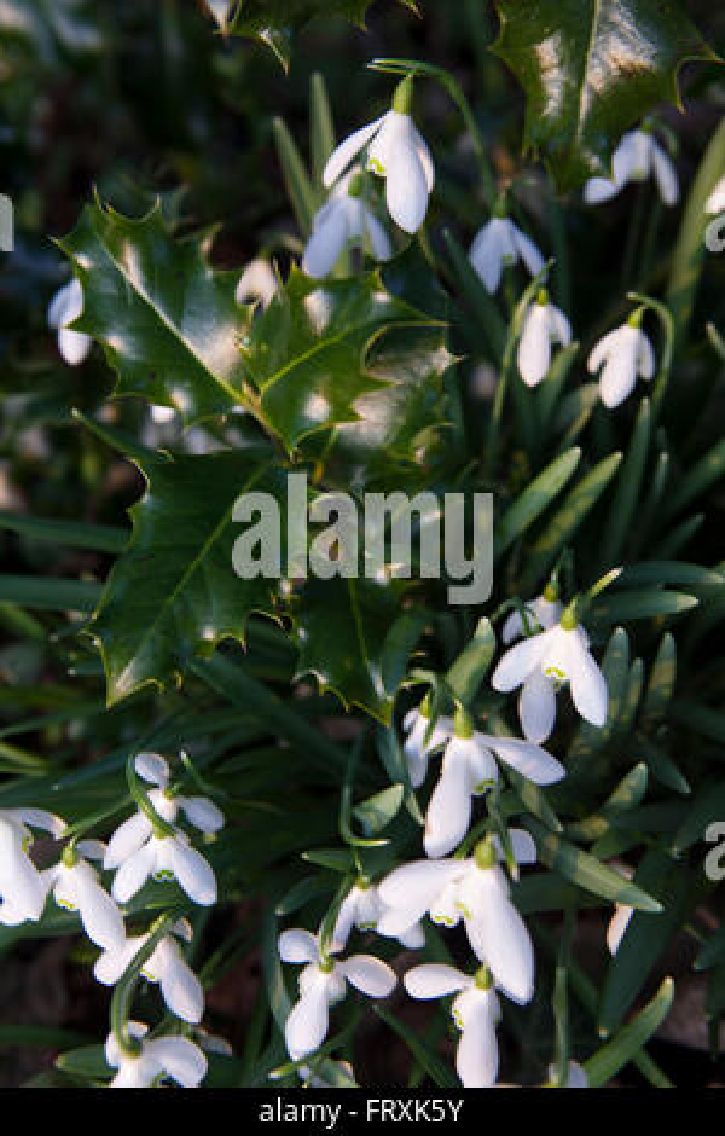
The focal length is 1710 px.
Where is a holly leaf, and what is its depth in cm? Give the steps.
Pixel: (180, 571)
Endpoints: (112, 704), (228, 453)
Size in the image = √((228 - 112)² + (704 - 453)²) = 277 px
Real size ≈ 5.3 cm
Distance from the camera = focal length × real size / size in the image = 1710 × 5.3 / 277 = 32.7 cm
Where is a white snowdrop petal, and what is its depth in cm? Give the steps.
Pixel: (499, 934)
Endpoints: (474, 871), (523, 1004)
Size in the image = √((523 - 474)² + (1004 - 871)²) = 142 px
Real size ≈ 2.5 cm
Distance from the camera = focal length × real size / size in the image = 1710 × 2.5 / 142 = 30.1 cm
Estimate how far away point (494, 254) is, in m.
0.375
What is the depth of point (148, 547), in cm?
33.1
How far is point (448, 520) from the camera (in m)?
0.370
